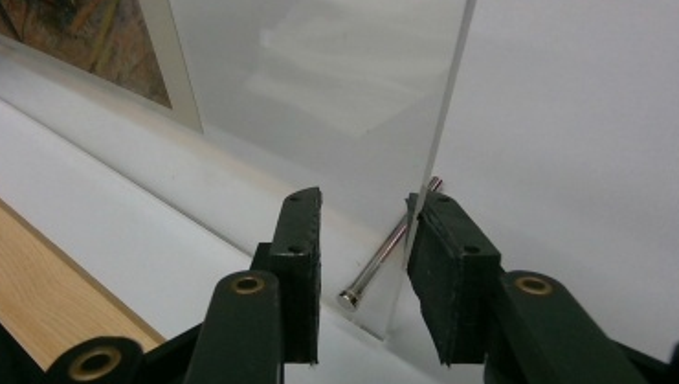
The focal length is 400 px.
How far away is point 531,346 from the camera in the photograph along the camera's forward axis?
0.058m

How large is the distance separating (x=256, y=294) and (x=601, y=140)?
171 millimetres

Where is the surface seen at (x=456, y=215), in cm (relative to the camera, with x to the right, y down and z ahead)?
(2.6, 0.5, 8.9)

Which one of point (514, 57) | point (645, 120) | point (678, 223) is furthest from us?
point (514, 57)

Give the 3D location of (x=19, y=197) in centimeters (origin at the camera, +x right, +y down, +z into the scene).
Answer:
(-16.7, 0.3, 20.3)

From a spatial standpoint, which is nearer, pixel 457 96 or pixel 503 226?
pixel 503 226

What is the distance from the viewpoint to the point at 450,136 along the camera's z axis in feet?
0.599

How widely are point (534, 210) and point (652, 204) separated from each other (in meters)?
0.043

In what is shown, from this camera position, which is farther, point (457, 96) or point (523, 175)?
point (457, 96)

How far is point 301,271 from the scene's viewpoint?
0.242 ft

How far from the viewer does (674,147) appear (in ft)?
0.549

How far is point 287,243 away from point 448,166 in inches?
4.50

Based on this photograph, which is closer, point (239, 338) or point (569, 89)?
point (239, 338)

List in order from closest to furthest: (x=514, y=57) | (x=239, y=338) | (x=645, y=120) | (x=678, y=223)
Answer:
(x=239, y=338) < (x=678, y=223) < (x=645, y=120) < (x=514, y=57)

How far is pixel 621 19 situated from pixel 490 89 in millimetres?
92

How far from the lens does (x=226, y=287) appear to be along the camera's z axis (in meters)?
0.067

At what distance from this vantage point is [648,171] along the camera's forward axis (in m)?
0.162

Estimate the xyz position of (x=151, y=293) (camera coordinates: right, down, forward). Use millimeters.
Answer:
(-77, 42, 162)

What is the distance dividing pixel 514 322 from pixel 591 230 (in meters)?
0.109

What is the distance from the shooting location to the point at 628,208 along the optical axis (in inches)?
6.03

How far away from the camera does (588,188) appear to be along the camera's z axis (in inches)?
6.30

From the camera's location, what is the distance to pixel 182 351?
0.061 m

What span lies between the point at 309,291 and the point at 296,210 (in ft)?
0.071
